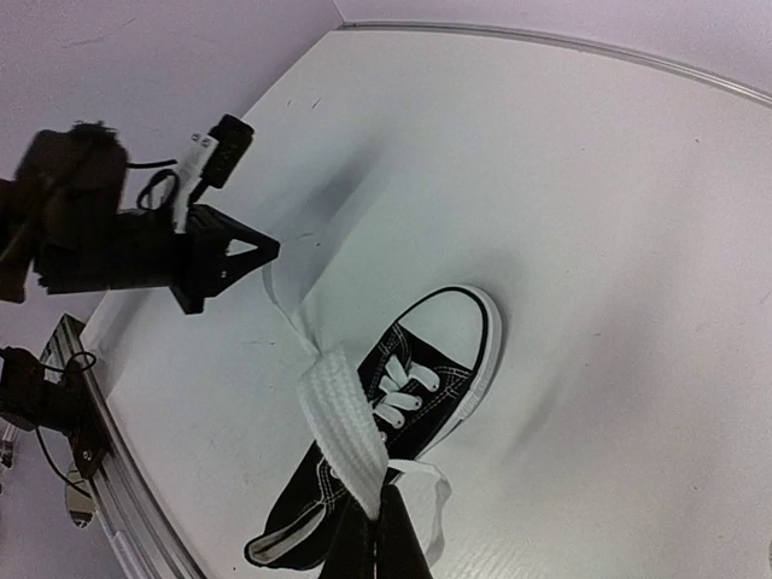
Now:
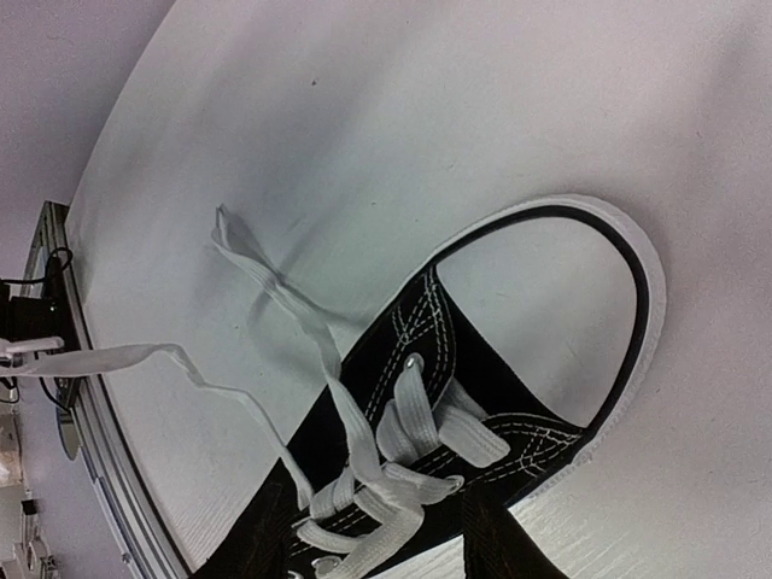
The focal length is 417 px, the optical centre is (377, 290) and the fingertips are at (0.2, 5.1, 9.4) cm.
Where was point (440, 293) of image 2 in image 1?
[402, 329]
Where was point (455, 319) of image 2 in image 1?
[409, 336]
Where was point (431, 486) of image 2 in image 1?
[408, 399]
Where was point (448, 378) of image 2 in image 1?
[408, 359]
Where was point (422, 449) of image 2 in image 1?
[403, 385]
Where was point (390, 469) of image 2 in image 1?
[389, 394]
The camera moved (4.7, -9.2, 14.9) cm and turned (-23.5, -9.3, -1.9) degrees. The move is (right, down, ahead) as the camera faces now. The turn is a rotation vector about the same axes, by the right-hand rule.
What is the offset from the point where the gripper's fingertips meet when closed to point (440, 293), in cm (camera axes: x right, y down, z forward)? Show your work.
Same point in image 1: (402, 329)
Lens distortion: small
With the camera's turn undone = (402, 329) rotated by (23.5, 9.3, 1.9) degrees = (477, 154)
Parallax in y = 154 − 293 = -139 px
Pixels from centre = 154 − 290 = -136 px
Depth = (focal length × move down − pixels from centre × move ahead) / parallax = (417 × (-9.2) − (-136) × 14.9) / (-139) = (-3836.4 − (-2026.4)) / (-139) = -1810 / (-139) = 13.0 cm
Right of the camera = (x − centre x) × depth / focal length = (440 − 377) × 13.0 / 417 = 2.0 cm
Down from the camera = (y − centre y) × depth / focal length = (293 − 290) × 13.0 / 417 = 0.1 cm
From the fingertips = (right, down, depth) − fingertips = (2.0, 0.1, 13.0) − (0.2, 5.1, 9.4) = (1.8, -5.0, 3.6) cm
Between the fingers? no
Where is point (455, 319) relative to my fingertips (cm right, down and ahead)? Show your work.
Same point in image 1: (409, 336)
Lens distortion: small
With the camera's turn undone = (409, 336) rotated by (23.5, 9.3, 1.9) degrees = (484, 162)
Parallax in y = 162 − 319 = -157 px
Pixels from centre = 162 − 290 = -128 px
Depth = (focal length × move down − pixels from centre × move ahead) / parallax = (417 × (-9.2) − (-128) × 14.9) / (-157) = (-3836.4 − (-1907.2)) / (-157) = -1929.2 / (-157) = 12.3 cm
Right of the camera = (x − centre x) × depth / focal length = (455 − 377) × 12.3 / 417 = 2.3 cm
Down from the camera = (y − centre y) × depth / focal length = (319 − 290) × 12.3 / 417 = 0.9 cm
From the fingertips = (right, down, depth) − fingertips = (2.3, 0.9, 12.3) − (0.2, 5.1, 9.4) = (2.1, -4.2, 2.9) cm
Between the fingers? no
